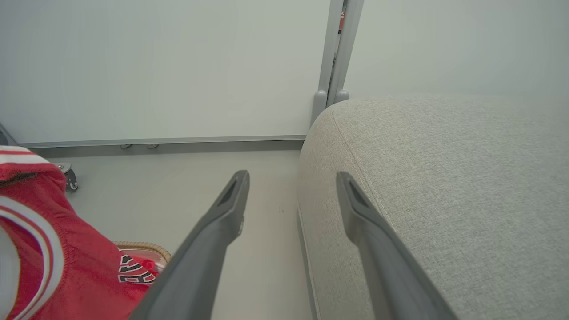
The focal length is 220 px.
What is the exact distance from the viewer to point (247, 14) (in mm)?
511

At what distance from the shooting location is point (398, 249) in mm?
67

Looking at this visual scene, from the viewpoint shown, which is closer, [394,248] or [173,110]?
[394,248]

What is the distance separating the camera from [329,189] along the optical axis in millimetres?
300

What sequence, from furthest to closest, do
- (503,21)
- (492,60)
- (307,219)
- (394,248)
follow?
1. (492,60)
2. (503,21)
3. (307,219)
4. (394,248)

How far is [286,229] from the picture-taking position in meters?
0.57

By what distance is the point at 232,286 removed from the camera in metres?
0.46

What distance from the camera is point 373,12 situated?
53.7cm

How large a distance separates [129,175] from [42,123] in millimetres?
288

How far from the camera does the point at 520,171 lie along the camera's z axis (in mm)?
222

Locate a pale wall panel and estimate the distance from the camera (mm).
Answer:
(155, 66), 560 mm

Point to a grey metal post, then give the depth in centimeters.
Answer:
[338,48], 59.2 centimeters

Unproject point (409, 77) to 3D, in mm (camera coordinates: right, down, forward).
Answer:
(382, -251, 658)

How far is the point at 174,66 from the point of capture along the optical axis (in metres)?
0.56

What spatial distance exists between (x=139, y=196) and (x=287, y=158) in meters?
0.47

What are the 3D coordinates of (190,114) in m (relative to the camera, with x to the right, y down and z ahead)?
(-0.284, -0.135, 0.662)

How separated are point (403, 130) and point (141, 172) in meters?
0.74

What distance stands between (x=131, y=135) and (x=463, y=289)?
830mm

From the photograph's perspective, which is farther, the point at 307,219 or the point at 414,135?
the point at 307,219
